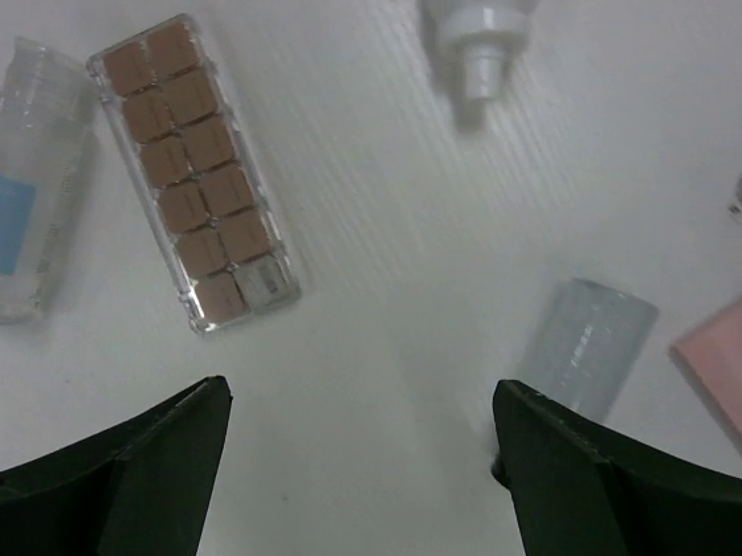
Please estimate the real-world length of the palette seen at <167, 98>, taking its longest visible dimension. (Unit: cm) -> 12.8 cm.
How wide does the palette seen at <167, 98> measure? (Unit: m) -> 0.056 m.
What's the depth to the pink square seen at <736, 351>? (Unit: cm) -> 21.9 cm.
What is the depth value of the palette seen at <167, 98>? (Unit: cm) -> 22.0 cm.
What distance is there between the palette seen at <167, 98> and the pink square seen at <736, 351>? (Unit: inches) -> 10.4 in.
